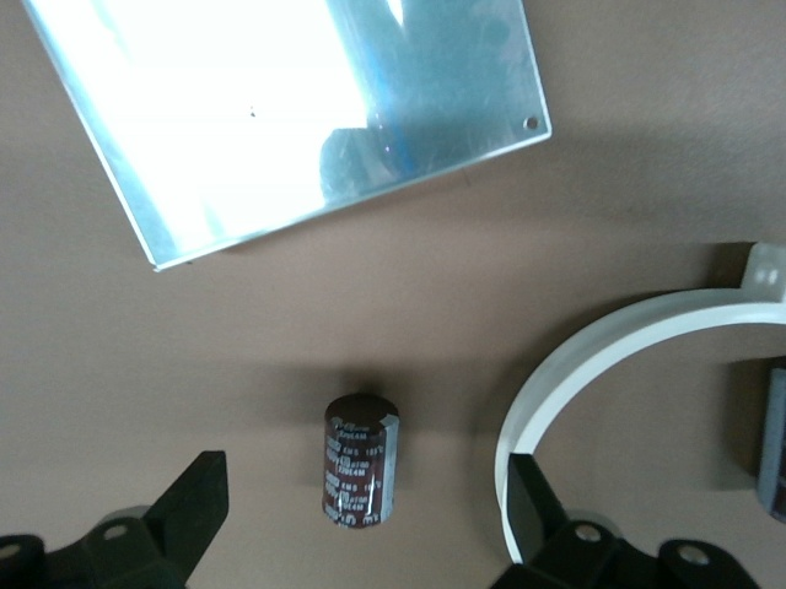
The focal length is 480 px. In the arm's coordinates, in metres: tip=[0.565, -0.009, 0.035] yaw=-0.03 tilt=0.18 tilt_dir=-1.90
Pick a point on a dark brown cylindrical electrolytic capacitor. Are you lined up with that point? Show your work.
Dark brown cylindrical electrolytic capacitor: at (361, 422)
Spot straight below the gripper: (372, 450)
Offset right in the picture ≈ -0.004 m
Offset up in the picture ≈ 0.010 m
Picture right, in the arm's axes = (cos(yaw), sin(yaw)) = (cos(-0.03), sin(-0.03)) = (1.000, -0.030)
Picture up, in the arm's axes = (-sin(yaw), cos(yaw)) = (0.030, 1.000)
Move = offset right × picture right + offset up × picture up = -0.004 × (1.000, -0.030) + 0.010 × (0.030, 1.000) = (-0.004, 0.010) m
New position = tip + move = (0.565, -0.009) + (-0.004, 0.010) = (0.561, 0.001) m
Distance to move = √((-0.004)² + 0.010²) = 0.011 m
Lined up (within 0.02 m)? 0.011 < 0.02, so yes
